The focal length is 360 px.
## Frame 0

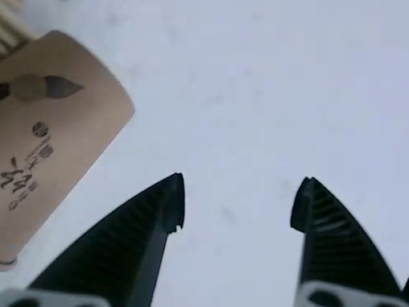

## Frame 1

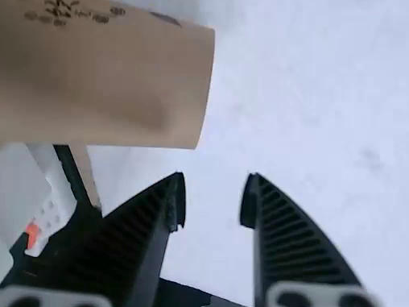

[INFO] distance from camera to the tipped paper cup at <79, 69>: 0.116 m
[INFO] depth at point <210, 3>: 0.165 m
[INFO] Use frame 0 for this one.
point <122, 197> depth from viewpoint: 0.225 m
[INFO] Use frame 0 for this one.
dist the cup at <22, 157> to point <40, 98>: 0.022 m
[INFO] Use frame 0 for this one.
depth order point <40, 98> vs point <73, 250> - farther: point <40, 98>
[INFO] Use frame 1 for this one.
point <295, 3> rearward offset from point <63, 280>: 0.078 m
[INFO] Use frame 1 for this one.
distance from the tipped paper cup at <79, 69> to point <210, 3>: 0.078 m
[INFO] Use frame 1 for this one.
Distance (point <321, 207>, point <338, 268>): 0.135 m
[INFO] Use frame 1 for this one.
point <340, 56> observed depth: 0.173 m
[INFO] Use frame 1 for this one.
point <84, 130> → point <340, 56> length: 0.122 m
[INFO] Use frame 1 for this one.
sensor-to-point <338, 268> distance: 0.089 m
